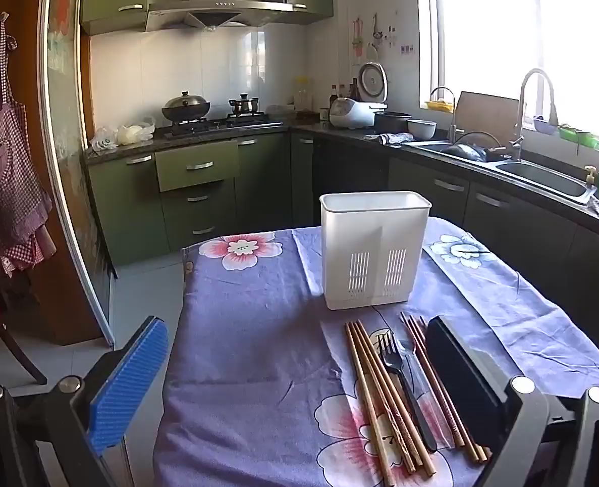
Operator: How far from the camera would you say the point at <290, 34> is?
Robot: 2.16m.
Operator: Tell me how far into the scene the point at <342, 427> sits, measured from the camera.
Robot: 0.28m.
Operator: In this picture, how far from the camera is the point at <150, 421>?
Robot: 0.93m.
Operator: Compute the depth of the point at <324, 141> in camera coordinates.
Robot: 1.62m.
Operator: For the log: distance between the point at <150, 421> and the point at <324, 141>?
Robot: 1.57m.
